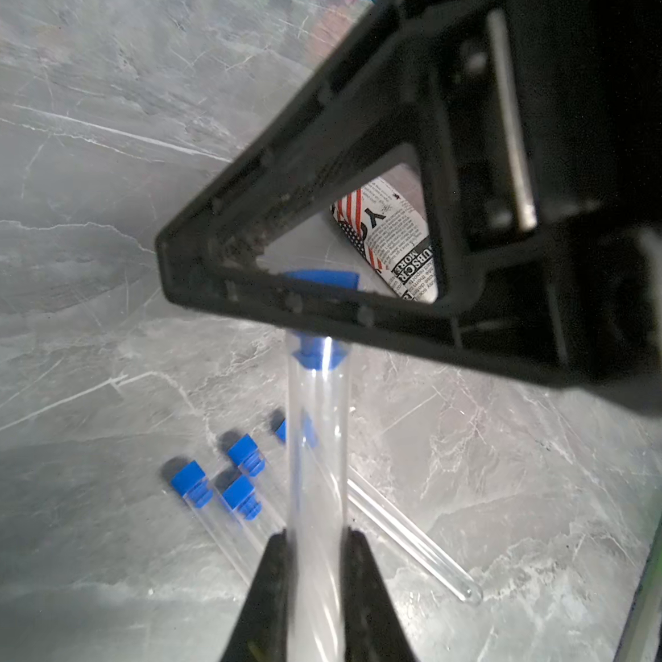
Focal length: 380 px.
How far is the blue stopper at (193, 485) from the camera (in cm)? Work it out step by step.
Real size ~ 2.1 cm
Edge pixels: (181, 470), (206, 502)
Apparent size = sqrt((206 - 181)**2 + (502 - 470)**2) = 41 px
Depth = focal length * real size / apparent size = 380 * 2.1 / 41 = 19.5 cm
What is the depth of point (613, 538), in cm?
31.0
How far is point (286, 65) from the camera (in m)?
0.43
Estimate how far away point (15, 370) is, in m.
0.20
